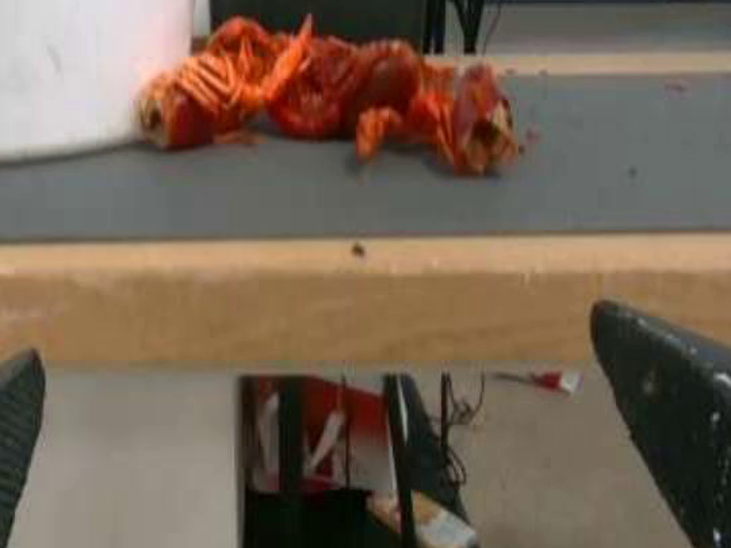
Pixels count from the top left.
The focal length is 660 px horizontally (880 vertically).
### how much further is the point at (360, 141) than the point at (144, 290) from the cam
Around 3.5 inches

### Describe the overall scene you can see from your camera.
A grey-topped table with a light wooden edge crosses the view, holding a pile of orange-red, shellfish-like pieces next to a white object on the left. Below the table edge there are dark legs or bars, a red and white item, some cables and a pale floor. Dark gripper fingers show at the left and right sides.

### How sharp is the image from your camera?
Fairly soft and slightly blurry

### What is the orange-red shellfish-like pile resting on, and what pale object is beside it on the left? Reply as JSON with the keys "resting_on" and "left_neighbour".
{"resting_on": "grey tabletop surface", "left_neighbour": "white rounded container"}

